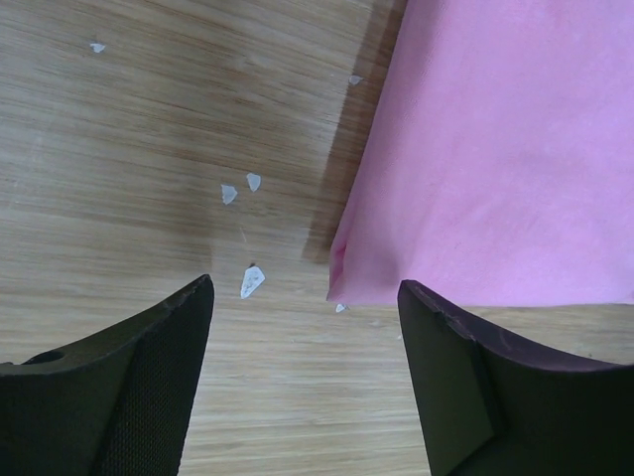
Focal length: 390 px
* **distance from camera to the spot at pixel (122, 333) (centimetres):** 9.2
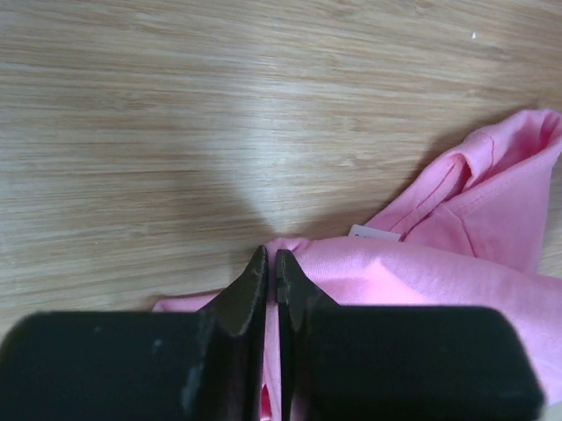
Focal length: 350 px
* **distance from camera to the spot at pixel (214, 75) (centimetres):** 11.2
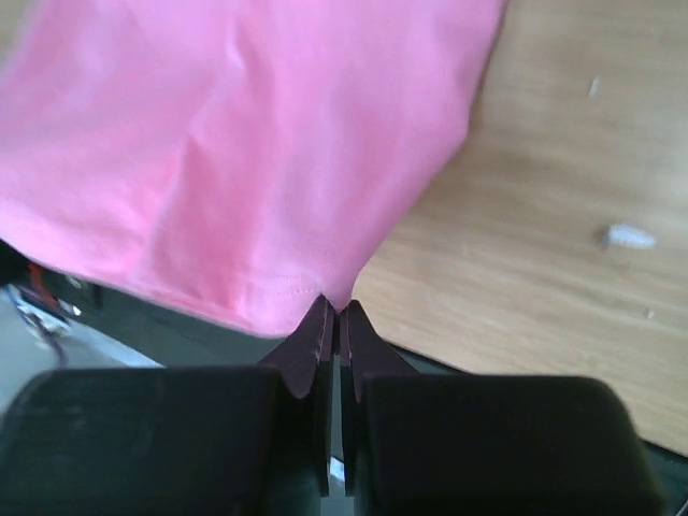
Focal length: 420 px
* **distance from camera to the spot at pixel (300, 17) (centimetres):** 18.9
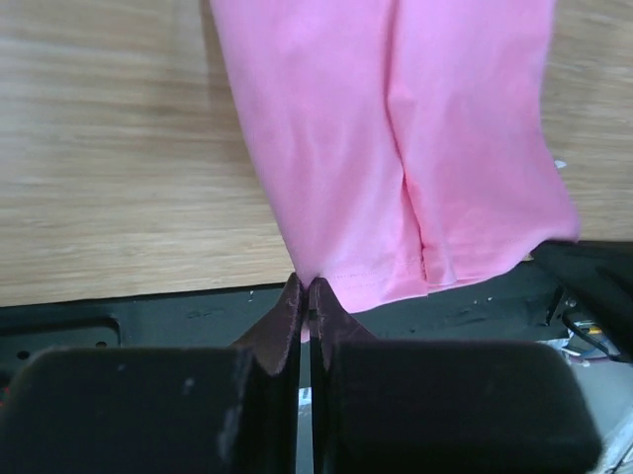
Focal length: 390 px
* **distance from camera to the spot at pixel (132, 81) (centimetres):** 18.9
